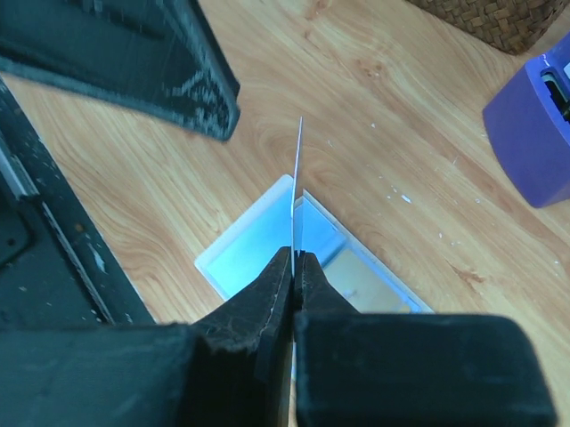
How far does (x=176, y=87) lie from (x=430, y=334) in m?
0.107

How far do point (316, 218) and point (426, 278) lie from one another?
0.306 feet

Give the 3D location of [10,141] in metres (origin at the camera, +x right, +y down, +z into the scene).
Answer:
(-0.268, -0.070, 0.391)

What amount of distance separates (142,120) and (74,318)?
7.10 inches

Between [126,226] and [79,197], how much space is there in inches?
2.22

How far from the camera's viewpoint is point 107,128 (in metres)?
0.369

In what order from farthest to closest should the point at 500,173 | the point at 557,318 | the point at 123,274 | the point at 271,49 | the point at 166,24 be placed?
the point at 271,49 > the point at 123,274 > the point at 500,173 > the point at 557,318 > the point at 166,24

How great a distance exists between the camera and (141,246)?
1.068 feet

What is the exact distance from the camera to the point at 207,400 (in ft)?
0.148

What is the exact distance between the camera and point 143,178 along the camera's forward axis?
1.132 ft

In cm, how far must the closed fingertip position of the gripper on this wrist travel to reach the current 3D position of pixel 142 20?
9.3

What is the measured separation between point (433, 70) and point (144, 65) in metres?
0.284

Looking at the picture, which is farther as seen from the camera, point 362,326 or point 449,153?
point 449,153

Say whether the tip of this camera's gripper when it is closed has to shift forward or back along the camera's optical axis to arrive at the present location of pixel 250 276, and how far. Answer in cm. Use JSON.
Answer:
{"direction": "forward", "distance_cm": 14.2}

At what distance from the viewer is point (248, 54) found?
14.35 inches

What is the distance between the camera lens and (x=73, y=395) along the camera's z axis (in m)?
0.032

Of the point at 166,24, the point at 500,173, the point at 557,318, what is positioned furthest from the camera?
the point at 500,173

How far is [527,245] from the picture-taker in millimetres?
267

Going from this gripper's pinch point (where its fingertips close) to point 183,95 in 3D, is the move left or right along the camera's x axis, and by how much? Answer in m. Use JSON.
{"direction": "left", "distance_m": 0.035}

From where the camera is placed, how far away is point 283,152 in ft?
1.072

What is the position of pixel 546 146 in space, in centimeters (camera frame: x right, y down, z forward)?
(17.2, -4.4, 23.8)

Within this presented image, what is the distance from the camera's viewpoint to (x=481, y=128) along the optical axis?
11.82 inches

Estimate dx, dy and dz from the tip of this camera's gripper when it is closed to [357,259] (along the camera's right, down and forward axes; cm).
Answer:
(4.9, 1.7, 12.9)

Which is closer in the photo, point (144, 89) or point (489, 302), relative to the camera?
point (144, 89)

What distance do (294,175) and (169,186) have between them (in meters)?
0.109

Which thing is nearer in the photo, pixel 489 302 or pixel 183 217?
pixel 489 302

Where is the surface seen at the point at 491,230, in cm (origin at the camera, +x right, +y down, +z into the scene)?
(15.5, 1.3, 27.5)
